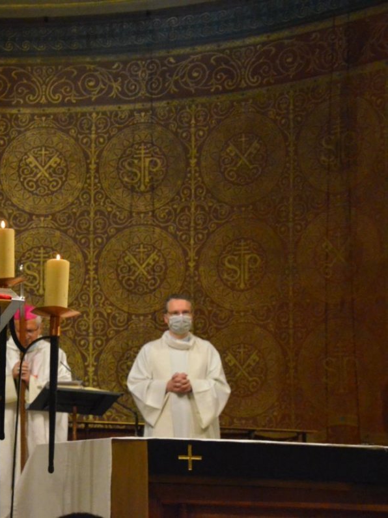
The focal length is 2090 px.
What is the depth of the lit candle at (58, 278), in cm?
603.1
